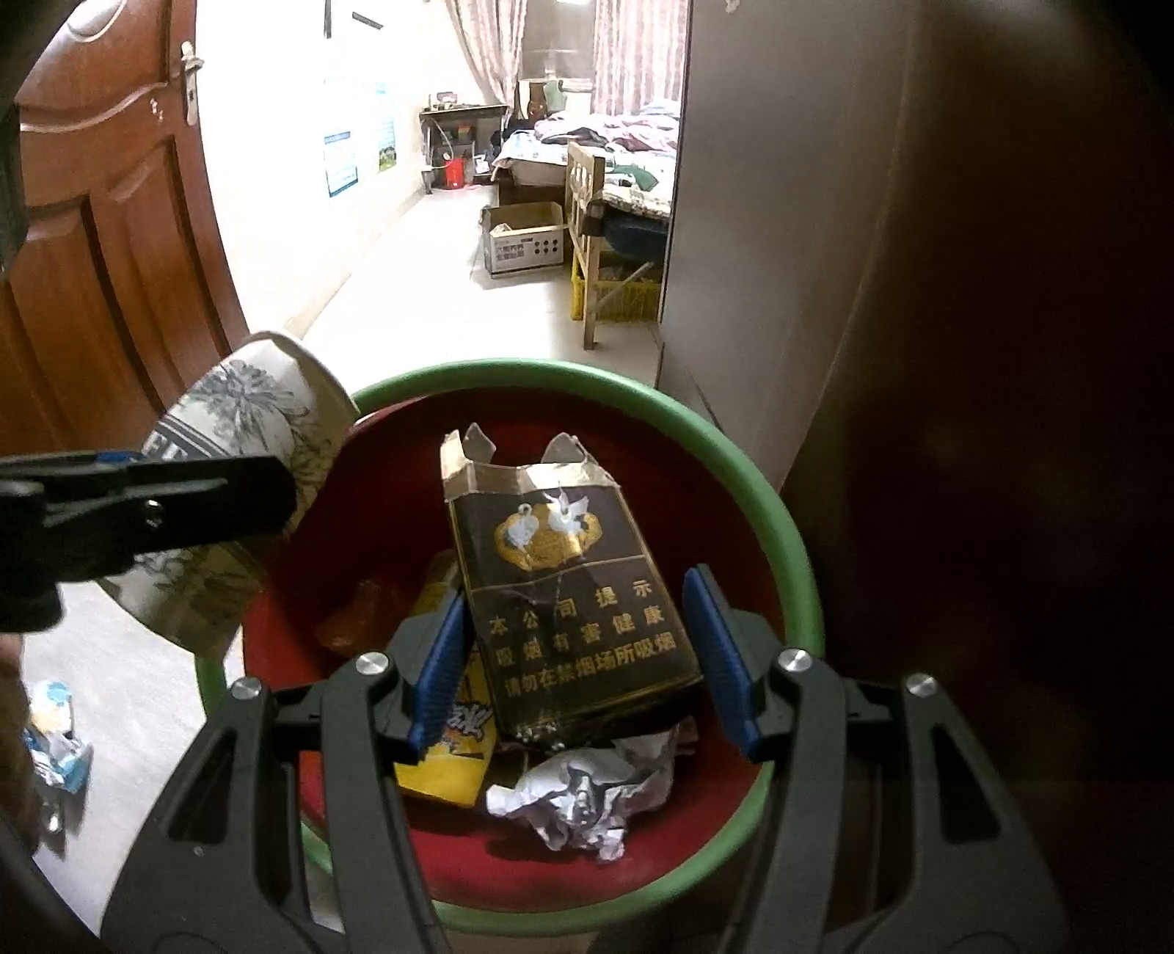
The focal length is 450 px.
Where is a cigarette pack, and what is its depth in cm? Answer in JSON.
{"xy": [565, 587], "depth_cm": 11.1}
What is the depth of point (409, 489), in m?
0.222
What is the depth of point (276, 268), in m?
1.103
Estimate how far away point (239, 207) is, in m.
0.831
